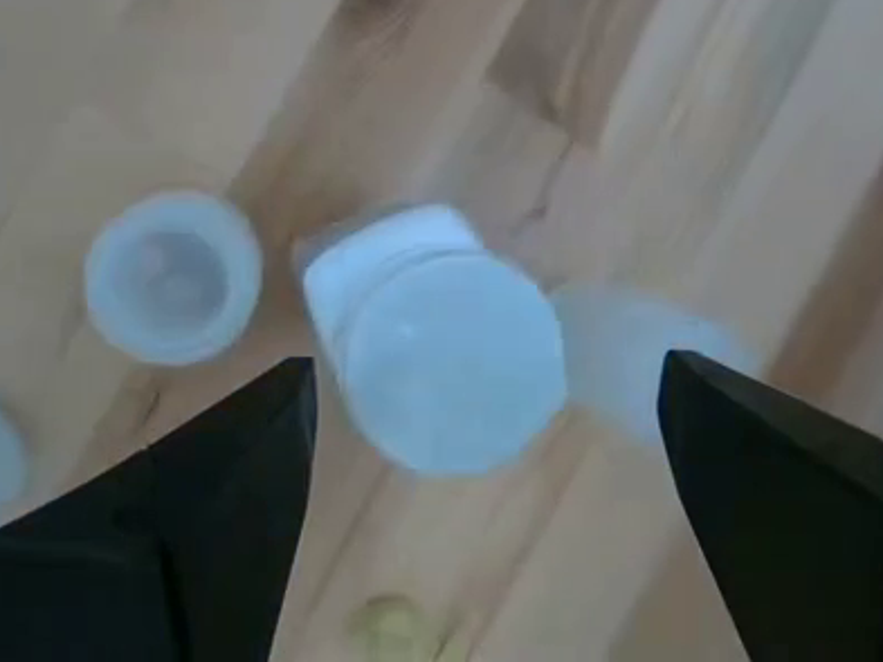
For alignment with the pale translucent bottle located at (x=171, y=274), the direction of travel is left.
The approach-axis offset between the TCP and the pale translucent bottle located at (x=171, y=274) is 3 cm.
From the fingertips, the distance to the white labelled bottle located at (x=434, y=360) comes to 2 cm.
